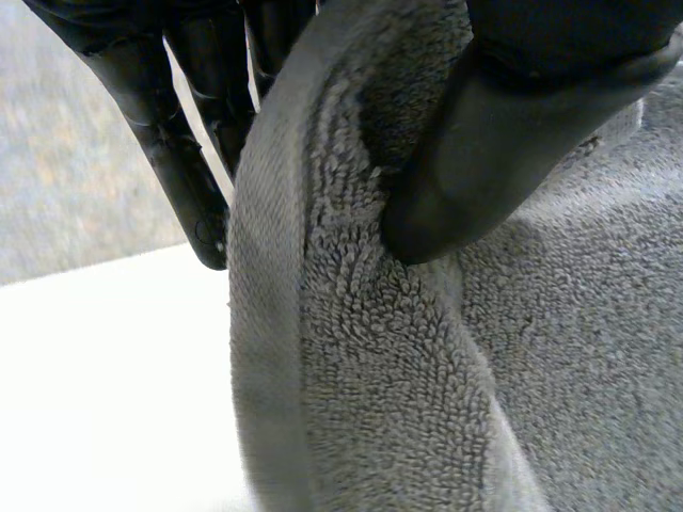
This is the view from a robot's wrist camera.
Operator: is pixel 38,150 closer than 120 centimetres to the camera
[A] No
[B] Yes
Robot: B
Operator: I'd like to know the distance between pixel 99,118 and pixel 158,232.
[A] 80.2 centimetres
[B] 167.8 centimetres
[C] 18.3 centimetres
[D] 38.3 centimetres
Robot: C
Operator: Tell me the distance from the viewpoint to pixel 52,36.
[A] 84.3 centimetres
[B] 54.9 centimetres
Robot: B
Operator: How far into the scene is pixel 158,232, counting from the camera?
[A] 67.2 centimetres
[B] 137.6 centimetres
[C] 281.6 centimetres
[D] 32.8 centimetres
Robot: A
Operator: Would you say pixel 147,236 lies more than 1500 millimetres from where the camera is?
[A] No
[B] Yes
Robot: A
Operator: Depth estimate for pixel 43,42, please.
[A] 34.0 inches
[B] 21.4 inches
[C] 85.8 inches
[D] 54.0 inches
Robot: B
